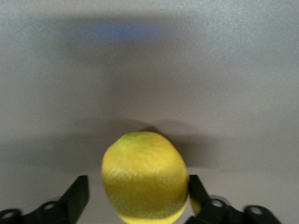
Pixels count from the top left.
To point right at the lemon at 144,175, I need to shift 0.007 metres right and 0.022 metres up.
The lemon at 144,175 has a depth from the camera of 0.121 metres.
